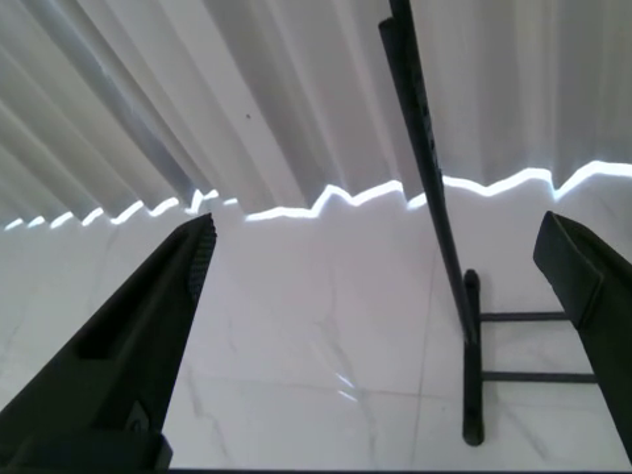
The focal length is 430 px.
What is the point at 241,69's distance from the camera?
1135 mm

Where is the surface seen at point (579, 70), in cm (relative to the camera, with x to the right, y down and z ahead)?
(59.7, -37.8, 92.4)

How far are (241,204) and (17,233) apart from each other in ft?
3.92

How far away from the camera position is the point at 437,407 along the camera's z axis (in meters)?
0.89

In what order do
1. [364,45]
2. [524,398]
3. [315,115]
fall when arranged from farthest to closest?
[315,115]
[364,45]
[524,398]

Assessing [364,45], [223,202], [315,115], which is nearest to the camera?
[364,45]

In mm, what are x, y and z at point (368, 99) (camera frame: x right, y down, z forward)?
(138, -361, 1115)

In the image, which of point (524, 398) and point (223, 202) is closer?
point (524, 398)

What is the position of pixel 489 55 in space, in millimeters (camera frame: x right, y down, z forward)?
(398, -417, 955)

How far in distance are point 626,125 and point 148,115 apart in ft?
4.48

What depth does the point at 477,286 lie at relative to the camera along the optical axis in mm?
1020

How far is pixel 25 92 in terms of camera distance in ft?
4.66

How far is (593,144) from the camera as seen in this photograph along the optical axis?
3.456 ft

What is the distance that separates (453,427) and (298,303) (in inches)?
20.48

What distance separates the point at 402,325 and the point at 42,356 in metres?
1.19

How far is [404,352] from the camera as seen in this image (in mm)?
993

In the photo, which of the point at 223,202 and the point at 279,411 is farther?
the point at 223,202

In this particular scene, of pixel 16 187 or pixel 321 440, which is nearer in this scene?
pixel 321 440

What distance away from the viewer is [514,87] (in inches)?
39.27

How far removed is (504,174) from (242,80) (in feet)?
2.52

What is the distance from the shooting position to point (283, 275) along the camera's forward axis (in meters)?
1.28

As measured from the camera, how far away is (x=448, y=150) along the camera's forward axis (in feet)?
3.90

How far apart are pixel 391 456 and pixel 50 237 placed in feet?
5.52
